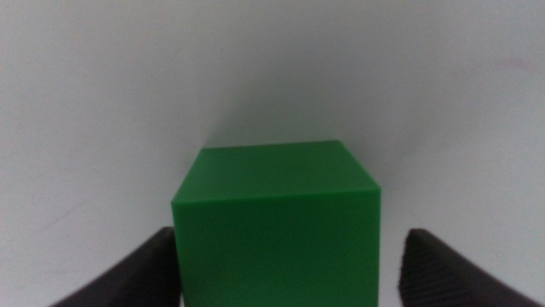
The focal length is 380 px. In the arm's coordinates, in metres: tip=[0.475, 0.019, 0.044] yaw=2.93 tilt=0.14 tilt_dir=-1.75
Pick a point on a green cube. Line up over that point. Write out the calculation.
Green cube: at (277, 203)
Going straight down, the gripper lands at: (294, 256)
Gap right in the picture ~ -0.005 m
Gap up in the picture ~ 0.023 m
Picture right, in the arm's axes = (cos(yaw), sin(yaw)) = (cos(2.93), sin(2.93)) = (-0.978, 0.210)
Picture up, in the arm's axes = (-sin(yaw), cos(yaw)) = (-0.210, -0.978)
Move = gap right * picture right + gap up * picture up = -0.005 * (-0.978, 0.210) + 0.023 * (-0.210, -0.978) = (0.000, -0.024) m
Goal = tip + move = (0.475, 0.019) + (0.000, -0.024) = (0.475, -0.005) m
Length of the move = sqrt(0.000**2 + (-0.024)**2) = 0.024 m
Lined up before moving (within 0.02 m)? 0.024 >= 0.02, so no
